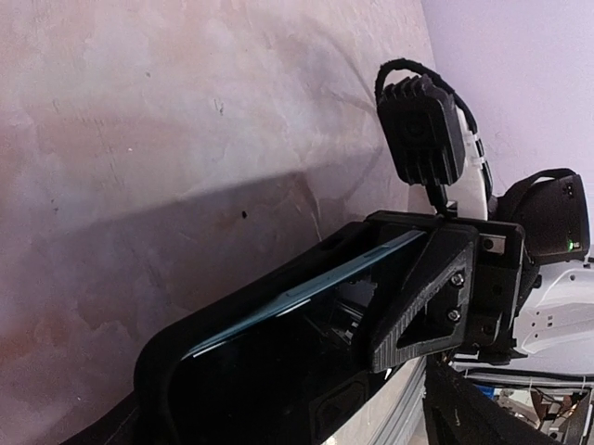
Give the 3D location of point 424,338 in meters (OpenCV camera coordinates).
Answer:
(0.061, 0.055, 0.143)

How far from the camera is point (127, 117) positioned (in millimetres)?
97

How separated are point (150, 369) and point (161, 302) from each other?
46mm

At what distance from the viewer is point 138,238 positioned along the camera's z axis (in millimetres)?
102

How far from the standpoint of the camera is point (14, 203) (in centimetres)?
6.7

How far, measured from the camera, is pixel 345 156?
221mm

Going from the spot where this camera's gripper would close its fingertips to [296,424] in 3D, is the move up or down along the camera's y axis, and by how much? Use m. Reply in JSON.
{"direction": "down", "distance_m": 0.017}

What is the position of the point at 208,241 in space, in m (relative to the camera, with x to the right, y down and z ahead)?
(-0.036, 0.007, 0.127)

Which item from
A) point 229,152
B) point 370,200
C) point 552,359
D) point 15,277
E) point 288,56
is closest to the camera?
point 15,277

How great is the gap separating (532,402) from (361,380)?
0.825 m

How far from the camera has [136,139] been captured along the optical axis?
0.329ft

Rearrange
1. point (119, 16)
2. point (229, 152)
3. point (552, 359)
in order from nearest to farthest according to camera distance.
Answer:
point (119, 16) < point (229, 152) < point (552, 359)

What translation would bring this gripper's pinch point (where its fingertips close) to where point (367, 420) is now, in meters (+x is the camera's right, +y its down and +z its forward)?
(0.063, 0.133, 0.169)

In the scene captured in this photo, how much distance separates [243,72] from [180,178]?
6.2 centimetres

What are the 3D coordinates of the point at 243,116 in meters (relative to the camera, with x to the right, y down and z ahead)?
(-0.025, -0.048, 0.142)

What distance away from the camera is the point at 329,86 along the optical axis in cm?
20.7

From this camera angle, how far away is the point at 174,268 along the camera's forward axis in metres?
0.114

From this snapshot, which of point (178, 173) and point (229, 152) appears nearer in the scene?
point (178, 173)

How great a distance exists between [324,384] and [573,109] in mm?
701

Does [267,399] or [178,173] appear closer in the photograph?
[267,399]

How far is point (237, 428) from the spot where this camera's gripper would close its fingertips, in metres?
0.025

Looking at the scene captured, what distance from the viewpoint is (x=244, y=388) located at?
8.0cm

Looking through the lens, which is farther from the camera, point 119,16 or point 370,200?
point 370,200

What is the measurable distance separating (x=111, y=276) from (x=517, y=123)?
2.320 ft

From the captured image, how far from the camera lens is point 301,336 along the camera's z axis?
0.314 feet

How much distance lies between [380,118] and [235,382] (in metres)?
0.132

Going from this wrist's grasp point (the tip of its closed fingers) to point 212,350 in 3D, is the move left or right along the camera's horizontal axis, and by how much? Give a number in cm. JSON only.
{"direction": "left", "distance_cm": 2.1}
